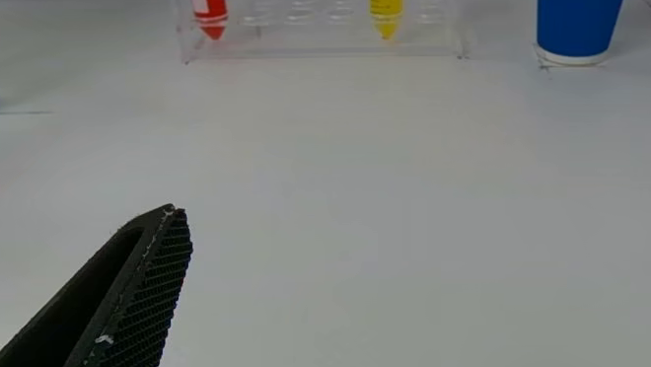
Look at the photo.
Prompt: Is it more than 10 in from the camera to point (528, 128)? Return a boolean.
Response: true

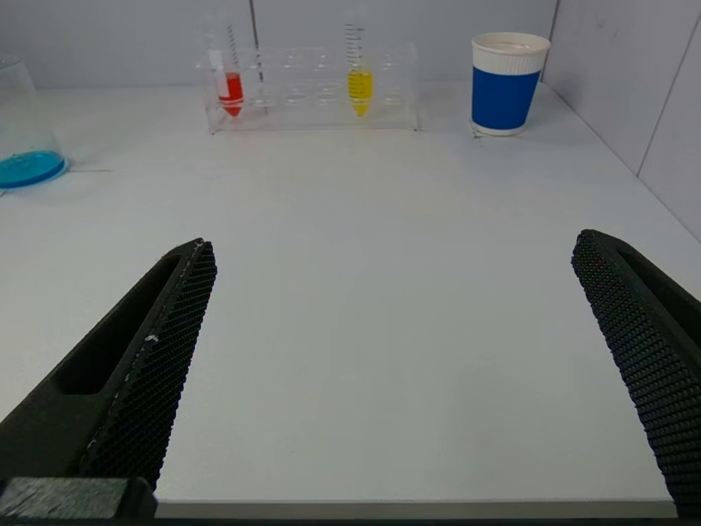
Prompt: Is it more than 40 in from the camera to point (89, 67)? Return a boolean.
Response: false

